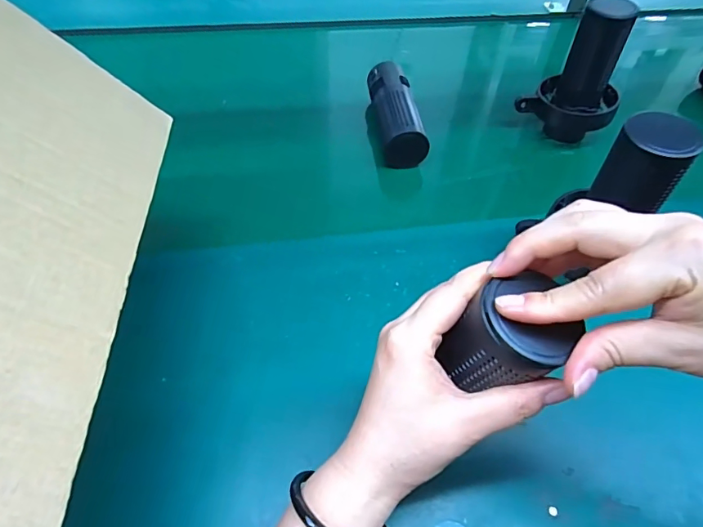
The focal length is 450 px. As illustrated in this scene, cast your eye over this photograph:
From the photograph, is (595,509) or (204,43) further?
(204,43)

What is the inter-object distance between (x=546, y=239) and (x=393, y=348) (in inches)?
3.63

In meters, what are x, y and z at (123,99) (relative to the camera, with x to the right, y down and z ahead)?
(-0.155, -0.112, 0.309)

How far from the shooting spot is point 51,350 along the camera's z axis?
19.7cm

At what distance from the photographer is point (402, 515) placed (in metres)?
0.318

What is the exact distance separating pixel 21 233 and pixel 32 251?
1.0 cm

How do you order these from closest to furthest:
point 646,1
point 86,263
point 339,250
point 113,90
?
1. point 86,263
2. point 113,90
3. point 339,250
4. point 646,1

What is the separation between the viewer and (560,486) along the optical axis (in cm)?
33.0

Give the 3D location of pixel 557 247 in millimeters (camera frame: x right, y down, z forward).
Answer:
(97, -8, 213)

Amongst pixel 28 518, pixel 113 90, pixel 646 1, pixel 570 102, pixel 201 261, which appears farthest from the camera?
pixel 646 1

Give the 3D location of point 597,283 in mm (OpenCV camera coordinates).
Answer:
(107, 9, 197)

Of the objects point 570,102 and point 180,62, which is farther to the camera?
point 180,62

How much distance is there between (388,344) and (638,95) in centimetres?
240.0

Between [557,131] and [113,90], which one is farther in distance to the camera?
[557,131]

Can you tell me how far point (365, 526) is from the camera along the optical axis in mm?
231

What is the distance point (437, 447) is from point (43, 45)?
328 mm

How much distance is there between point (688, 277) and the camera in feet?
0.584

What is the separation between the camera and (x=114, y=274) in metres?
0.239

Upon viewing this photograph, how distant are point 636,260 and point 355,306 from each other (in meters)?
0.262

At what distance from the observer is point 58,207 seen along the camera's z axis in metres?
0.235

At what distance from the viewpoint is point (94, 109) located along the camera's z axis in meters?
0.285

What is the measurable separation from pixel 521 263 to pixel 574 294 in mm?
29

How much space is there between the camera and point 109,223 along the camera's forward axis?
0.828 ft
